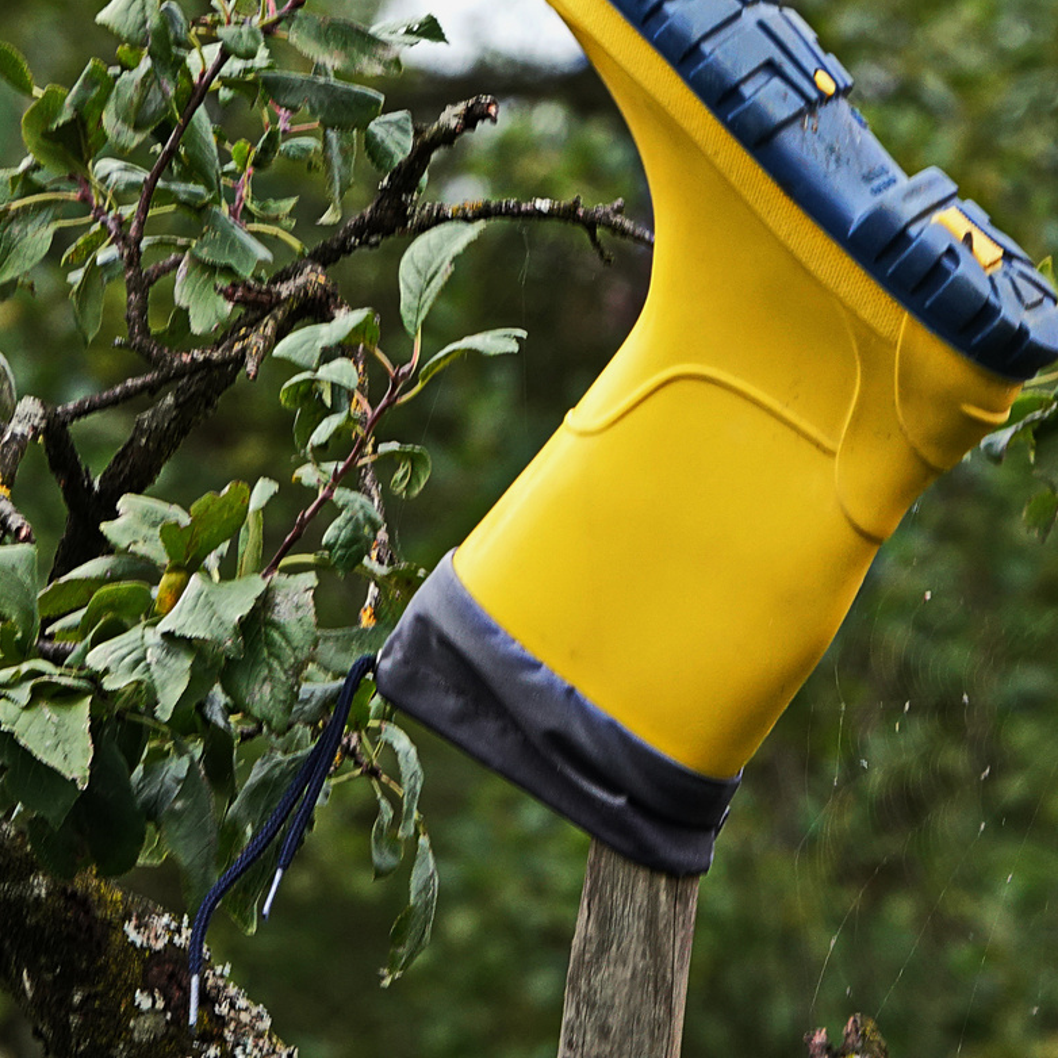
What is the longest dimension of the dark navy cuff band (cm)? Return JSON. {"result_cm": 11.6}
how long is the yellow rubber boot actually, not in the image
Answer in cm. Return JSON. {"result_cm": 24.9}
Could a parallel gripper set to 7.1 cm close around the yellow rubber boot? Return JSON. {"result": false}
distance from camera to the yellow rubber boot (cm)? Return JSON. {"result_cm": 89.7}
